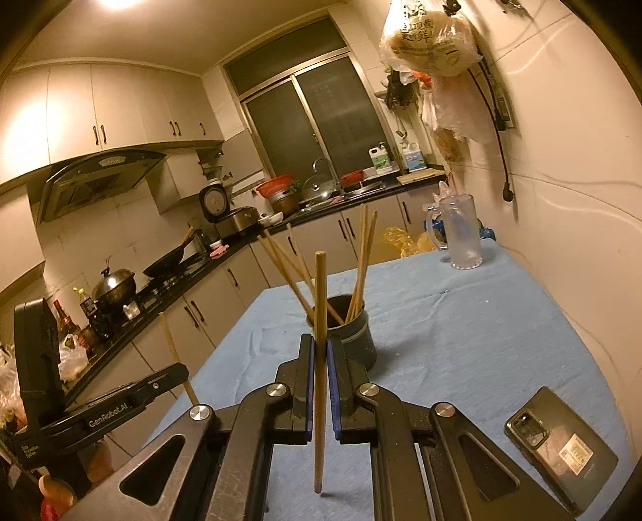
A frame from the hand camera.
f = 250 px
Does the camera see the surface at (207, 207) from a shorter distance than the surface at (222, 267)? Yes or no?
no
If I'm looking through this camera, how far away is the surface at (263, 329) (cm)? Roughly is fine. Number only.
56
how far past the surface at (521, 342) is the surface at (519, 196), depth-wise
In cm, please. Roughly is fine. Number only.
24
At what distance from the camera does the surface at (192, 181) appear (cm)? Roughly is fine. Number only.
160
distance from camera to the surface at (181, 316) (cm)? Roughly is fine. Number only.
108
